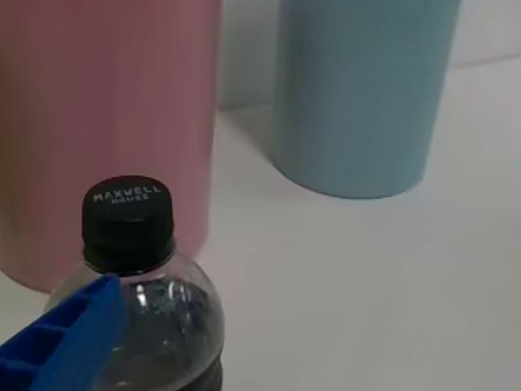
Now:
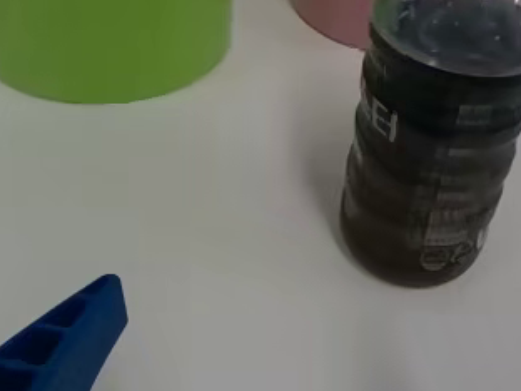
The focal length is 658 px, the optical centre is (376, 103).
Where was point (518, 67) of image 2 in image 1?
[185, 377]
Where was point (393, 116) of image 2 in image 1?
out of view
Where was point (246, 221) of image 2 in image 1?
out of view
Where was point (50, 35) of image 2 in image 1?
out of view
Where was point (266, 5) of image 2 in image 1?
out of view
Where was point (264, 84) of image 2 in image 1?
out of view
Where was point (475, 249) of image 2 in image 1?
out of view
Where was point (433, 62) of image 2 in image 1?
out of view
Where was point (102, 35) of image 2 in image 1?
out of view
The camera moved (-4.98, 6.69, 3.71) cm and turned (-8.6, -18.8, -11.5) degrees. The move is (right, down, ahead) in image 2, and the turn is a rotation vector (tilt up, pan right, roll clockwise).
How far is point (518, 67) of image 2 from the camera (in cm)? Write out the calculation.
In image 1: (185, 377)
Lens distortion: small
Without the rotation = (185, 377) rotated by (8.6, 18.8, 11.5) degrees = (372, 239)
Disparity in y = 239 - 67 = 172 px
Pixels from centre = 239 - 103 = 136 px
Depth = (focal length · move down - pixels from centre · move ahead) / disparity = (658 · 6.69 - 136 · 3.71) / 172 = (4402.02 - 504.56) / 172 = 3897.46 / 172 = 22.7 cm
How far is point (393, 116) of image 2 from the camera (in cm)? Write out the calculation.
In image 1: out of view, so can't triangulate
Depth by eye ≈ 24.2 cm
